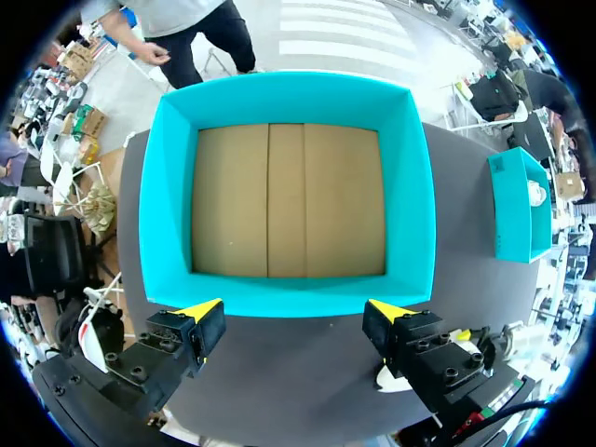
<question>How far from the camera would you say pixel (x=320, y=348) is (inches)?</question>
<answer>about 13.3 inches</answer>
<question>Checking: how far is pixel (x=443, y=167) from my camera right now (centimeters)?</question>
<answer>about 34.1 centimeters</answer>
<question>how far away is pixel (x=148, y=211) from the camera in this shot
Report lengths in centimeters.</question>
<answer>about 20.8 centimeters</answer>
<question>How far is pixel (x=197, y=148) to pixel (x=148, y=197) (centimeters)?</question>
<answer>about 16.6 centimeters</answer>
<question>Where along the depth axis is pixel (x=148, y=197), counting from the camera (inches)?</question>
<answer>about 8.1 inches</answer>
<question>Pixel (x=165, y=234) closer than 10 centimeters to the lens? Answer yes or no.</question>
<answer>no</answer>
